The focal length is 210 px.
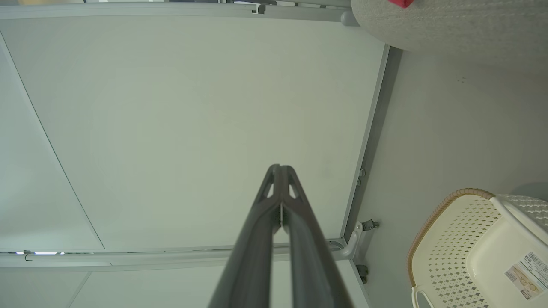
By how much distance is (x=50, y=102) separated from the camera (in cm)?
66.4

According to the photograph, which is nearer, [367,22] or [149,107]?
[367,22]

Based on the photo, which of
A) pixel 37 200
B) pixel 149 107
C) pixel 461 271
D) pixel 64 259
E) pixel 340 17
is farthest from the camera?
pixel 64 259

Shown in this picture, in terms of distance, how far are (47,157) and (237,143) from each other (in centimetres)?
71.7

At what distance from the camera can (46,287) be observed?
0.79 meters

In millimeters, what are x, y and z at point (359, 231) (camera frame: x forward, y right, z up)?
(861, 356, -318)

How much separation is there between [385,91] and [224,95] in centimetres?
57.1

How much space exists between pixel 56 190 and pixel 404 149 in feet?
4.37

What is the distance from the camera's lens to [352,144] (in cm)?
81.6

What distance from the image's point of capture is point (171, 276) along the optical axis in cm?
85.9

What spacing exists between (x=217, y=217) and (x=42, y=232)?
82.3 centimetres

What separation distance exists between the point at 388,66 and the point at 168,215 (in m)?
1.05

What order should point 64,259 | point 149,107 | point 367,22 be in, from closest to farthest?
point 367,22 → point 149,107 → point 64,259

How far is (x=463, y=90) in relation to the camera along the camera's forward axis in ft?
1.58

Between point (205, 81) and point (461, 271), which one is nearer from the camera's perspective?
point (461, 271)

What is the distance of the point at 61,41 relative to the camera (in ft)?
1.93

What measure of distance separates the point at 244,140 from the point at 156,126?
309 millimetres

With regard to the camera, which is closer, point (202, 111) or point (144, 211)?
point (202, 111)

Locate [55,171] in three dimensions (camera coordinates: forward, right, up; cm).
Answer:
(77.8, -84.3, -6.8)

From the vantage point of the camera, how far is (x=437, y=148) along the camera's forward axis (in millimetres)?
562

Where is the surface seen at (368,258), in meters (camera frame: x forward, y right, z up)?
(0.927, 0.427, -0.465)

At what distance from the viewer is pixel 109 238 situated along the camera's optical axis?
95.3 centimetres

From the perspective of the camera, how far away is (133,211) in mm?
893
